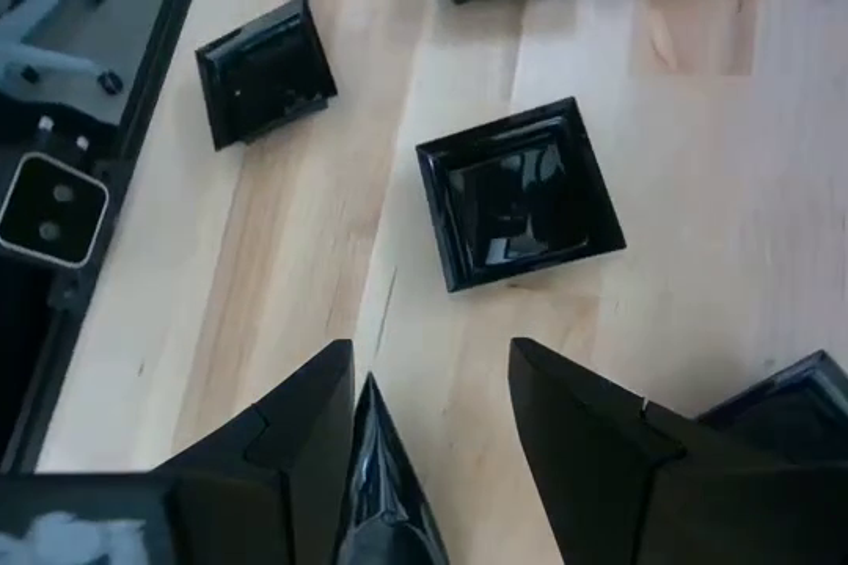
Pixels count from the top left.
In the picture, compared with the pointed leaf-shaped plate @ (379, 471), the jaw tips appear higher.
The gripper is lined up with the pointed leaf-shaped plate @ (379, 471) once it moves 0.6 inches to the left and 2.7 inches down.
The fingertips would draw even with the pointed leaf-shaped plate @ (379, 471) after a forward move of 1.8 inches.
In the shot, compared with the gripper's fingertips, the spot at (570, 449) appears lower.
